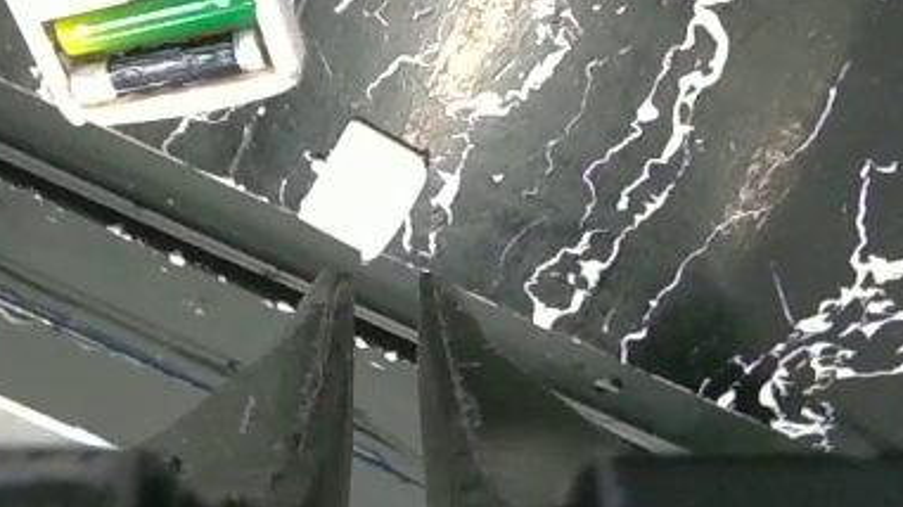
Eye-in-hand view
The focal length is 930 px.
Question: In this wrist-cam shot, is the green battery at (219,8) on the left or the right side of the fingers?
Answer: left

Question: remaining gripper advance to the green battery at (219,8) in centimeters? Digits only.
Answer: 6.2

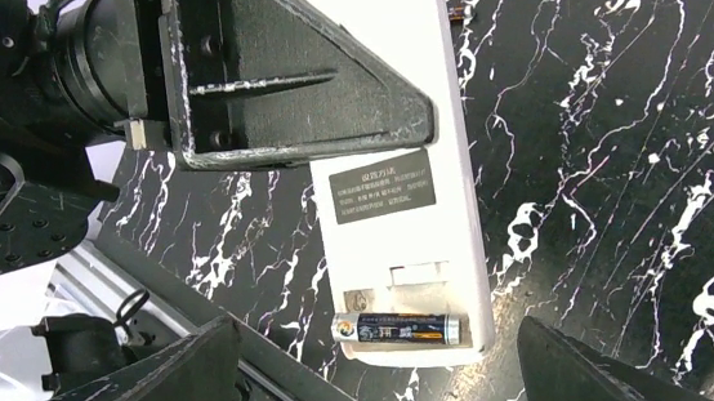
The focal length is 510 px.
Question: In this wrist-cam shot, is the battery at (351,326) on the left or the right side of the fingers?
Answer: left

Question: remaining gripper advance to the battery at (351,326) in centimeters? Digits only.
Answer: 1.3

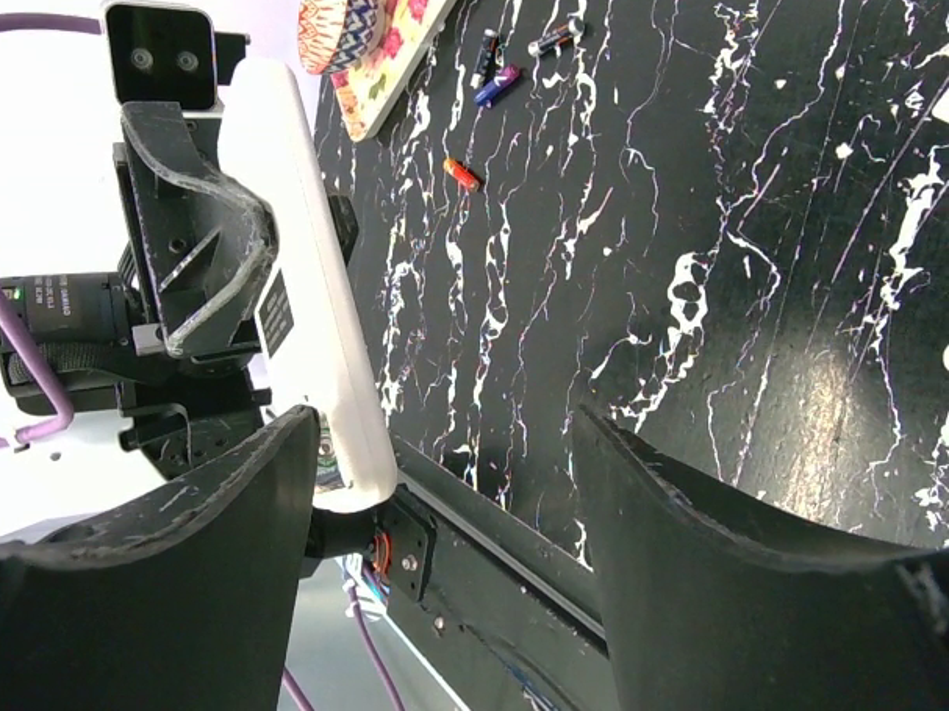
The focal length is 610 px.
Question: remaining gripper advance to the reddish battery at (451,164) in centimeters? Digits only.
Answer: 35.0

